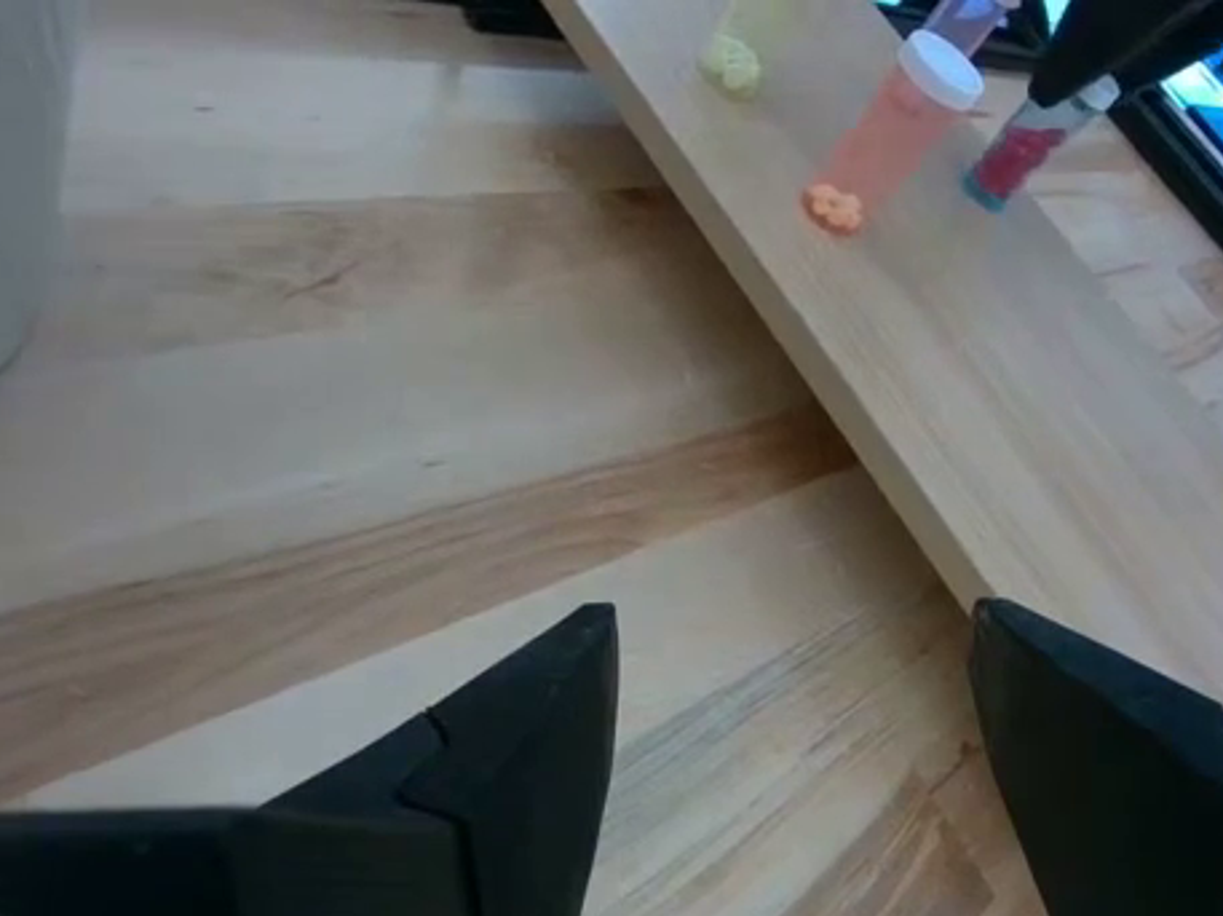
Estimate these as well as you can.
width (the pink bottle seen at x=935, y=84): 2.4 cm
length (the pink bottle seen at x=935, y=84): 6.6 cm
camera range to the pink bottle seen at x=935, y=84: 25.0 cm
